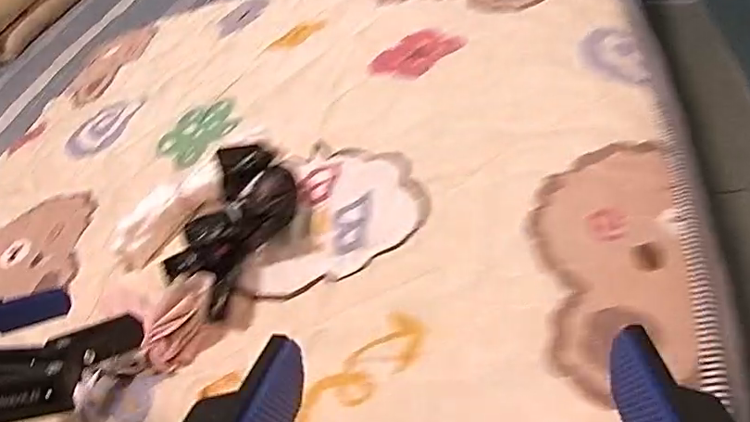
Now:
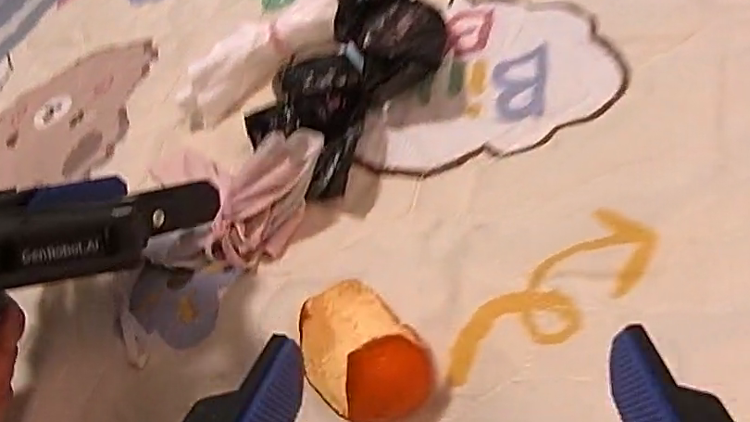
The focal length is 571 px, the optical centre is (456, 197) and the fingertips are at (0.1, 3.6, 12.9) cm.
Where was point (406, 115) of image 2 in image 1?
[273, 254]
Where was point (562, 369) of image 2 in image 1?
out of view
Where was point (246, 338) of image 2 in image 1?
[170, 419]
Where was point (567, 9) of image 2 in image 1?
[391, 158]
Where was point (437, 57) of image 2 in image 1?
[290, 211]
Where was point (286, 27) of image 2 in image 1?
[189, 188]
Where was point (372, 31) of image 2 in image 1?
[244, 194]
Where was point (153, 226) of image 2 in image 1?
[85, 364]
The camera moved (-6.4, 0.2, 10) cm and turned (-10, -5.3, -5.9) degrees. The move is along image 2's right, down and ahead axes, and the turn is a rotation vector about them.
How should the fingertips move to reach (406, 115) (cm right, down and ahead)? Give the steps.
Match in image 1: (273, 254)
Lens distortion: too large to triangulate
Depth by eye ≈ 27.7 cm
Right of the camera = (x − centre x) × depth ÷ focal length = (406 − 456) × 27.7 ÷ 571 = -2.4 cm
Down from the camera = (y − centre y) × depth ÷ focal length = (115 − 197) × 27.7 ÷ 571 = -4.0 cm
From the fingertips = (right, down, depth) − fingertips = (-2.4, -4.0, 27.7) − (0.1, 3.6, 12.9) = (-2.5, -7.6, 14.8) cm
Between the fingers? no
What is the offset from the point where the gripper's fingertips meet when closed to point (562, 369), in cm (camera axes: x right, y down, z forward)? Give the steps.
Match in image 1: out of view, so can't triangulate
Depth by eye ≈ 17.4 cm
Right of the camera ≈ 3.4 cm
Down from the camera ≈ 5.5 cm
From the fingertips = (right, down, depth) − fingertips = (3.4, 5.5, 17.4) − (0.1, 3.6, 12.9) = (3.3, 1.9, 4.5) cm
Between the fingers? no
